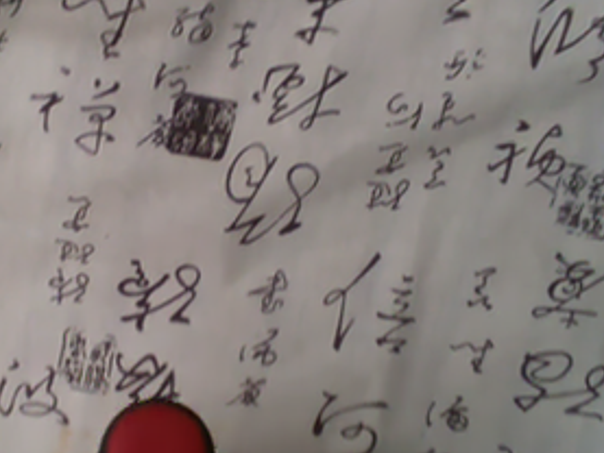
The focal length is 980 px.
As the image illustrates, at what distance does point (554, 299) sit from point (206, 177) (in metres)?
0.173

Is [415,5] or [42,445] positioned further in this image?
[42,445]

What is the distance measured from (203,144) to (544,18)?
16.2cm

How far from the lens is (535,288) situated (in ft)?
1.579

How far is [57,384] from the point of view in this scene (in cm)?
48.8

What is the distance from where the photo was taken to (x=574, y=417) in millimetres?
489

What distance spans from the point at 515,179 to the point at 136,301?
189mm

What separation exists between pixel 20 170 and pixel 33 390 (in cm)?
11.3

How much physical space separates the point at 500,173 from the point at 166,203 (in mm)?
157

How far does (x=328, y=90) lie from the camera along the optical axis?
46.0 cm

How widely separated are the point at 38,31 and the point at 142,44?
0.052 meters

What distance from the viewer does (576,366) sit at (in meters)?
0.486

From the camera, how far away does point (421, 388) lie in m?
0.488

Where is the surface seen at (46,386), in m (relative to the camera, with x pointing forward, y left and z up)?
(0.488, 0.129, -0.082)

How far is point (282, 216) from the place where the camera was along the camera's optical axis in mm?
473

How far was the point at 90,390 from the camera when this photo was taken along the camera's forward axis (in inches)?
19.23

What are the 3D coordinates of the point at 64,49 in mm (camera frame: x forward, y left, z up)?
(463, 113, 85)

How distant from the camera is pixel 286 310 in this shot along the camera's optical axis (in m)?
0.483

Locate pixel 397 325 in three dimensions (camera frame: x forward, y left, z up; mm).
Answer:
(484, -46, -48)
